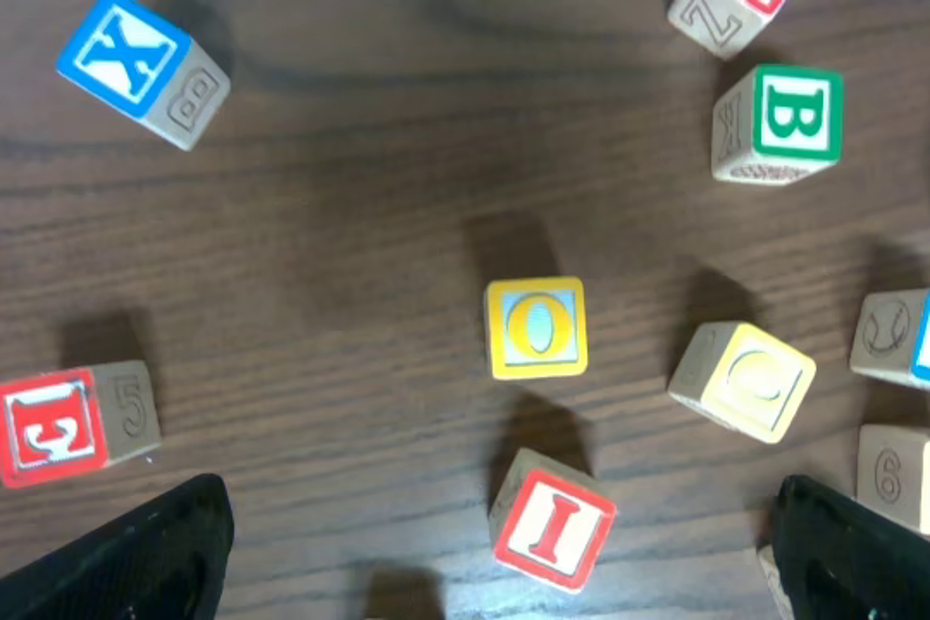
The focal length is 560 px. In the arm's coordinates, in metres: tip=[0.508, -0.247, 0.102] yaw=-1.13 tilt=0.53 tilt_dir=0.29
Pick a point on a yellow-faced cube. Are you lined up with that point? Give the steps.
Yellow-faced cube: at (536, 334)
Spot straight below the gripper: (467, 425)
Gap right in the picture ≈ 0.019 m
Gap up in the picture ≈ 0.032 m
Picture right, in the arm's axes = (cos(yaw), sin(yaw)) = (cos(-1.13), sin(-1.13)) = (0.427, -0.904)
Picture up, in the arm's axes = (-sin(yaw), cos(yaw)) = (0.904, 0.427)
Move = gap right × picture right + gap up × picture up = 0.019 × (0.427, -0.904) + 0.032 × (0.904, 0.427) = (0.037, -0.004) m
Goal = tip + move = (0.508, -0.247) + (0.037, -0.004) = (0.545, -0.251) m
Distance to move = √(0.037² + (-0.004)²) = 0.037 m
Lined up (within 0.02 m)? 0.037 ≥ 0.02, so no
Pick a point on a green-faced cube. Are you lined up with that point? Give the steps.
Green-faced cube: at (781, 109)
Spot straight below the gripper: (467, 425)
Gap right in the picture ≈ 0.098 m
Gap up in the picture ≈ 0.105 m
Picture right, in the arm's axes = (cos(yaw), sin(yaw)) = (cos(-1.13), sin(-1.13)) = (0.427, -0.904)
Picture up, in the arm's axes = (-sin(yaw), cos(yaw)) = (0.904, 0.427)
Move = gap right × picture right + gap up × picture up = 0.098 × (0.427, -0.904) + 0.105 × (0.904, 0.427) = (0.137, -0.044) m
Goal = tip + move = (0.508, -0.247) + (0.137, -0.044) = (0.645, -0.291) m
Distance to move = √(0.137² + (-0.044)²) = 0.144 m
Lined up (within 0.02 m)? 0.144 ≥ 0.02, so no
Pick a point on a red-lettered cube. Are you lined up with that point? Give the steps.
Red-lettered cube: at (73, 415)
Spot straight below the gripper: (467, 425)
Gap right in the picture ≈ -0.116 m
Gap up in the picture ≈ 0.007 m
Picture right, in the arm's axes = (cos(yaw), sin(yaw)) = (cos(-1.13), sin(-1.13)) = (0.427, -0.904)
Picture up, in the arm's axes = (-sin(yaw), cos(yaw)) = (0.904, 0.427)
Move = gap right × picture right + gap up × picture up = -0.116 × (0.427, -0.904) + 0.007 × (0.904, 0.427) = (-0.043, 0.108) m
Goal = tip + move = (0.508, -0.247) + (-0.043, 0.108) = (0.465, -0.139) m
Distance to move = √((-0.043)² + 0.108²) = 0.116 m
Lined up (within 0.02 m)? 0.116 ≥ 0.02, so no
